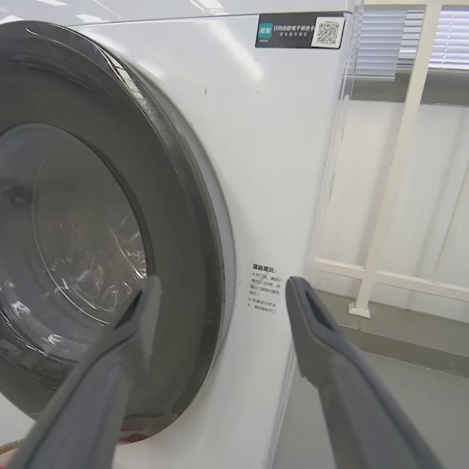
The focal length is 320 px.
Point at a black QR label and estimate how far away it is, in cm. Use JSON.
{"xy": [301, 30], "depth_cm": 24.4}
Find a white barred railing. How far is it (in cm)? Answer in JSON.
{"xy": [447, 195], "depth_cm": 112.6}
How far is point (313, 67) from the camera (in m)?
0.248
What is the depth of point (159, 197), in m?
0.286
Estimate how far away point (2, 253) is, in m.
0.487
